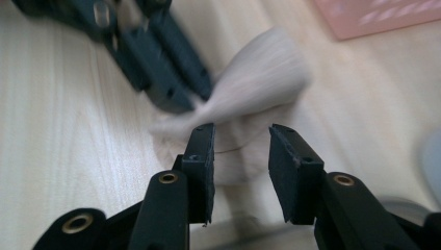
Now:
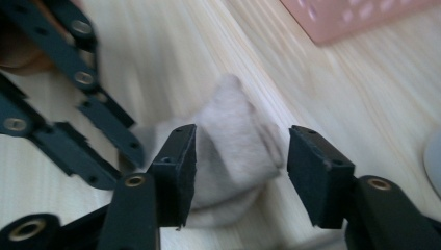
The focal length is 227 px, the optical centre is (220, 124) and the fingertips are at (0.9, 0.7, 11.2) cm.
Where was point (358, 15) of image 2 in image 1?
[379, 18]
